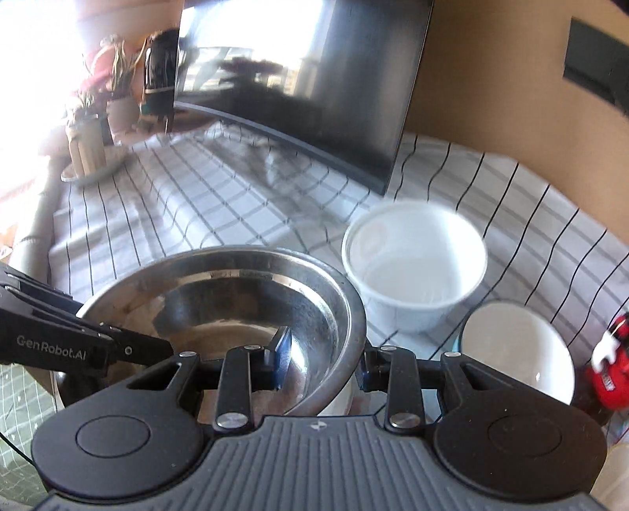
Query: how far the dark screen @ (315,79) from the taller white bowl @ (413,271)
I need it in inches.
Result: about 11.7 in
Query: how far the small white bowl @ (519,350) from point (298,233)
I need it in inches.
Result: about 11.2 in
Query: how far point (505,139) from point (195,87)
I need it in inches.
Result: about 27.3 in
